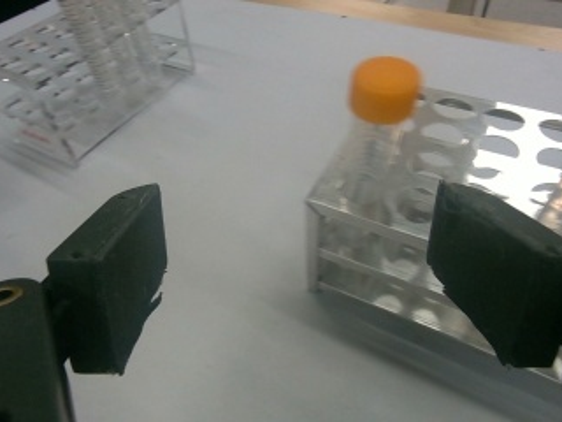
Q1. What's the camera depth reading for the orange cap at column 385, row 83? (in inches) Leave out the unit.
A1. 4.4

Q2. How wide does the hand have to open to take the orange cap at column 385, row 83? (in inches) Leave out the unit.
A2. 0.8

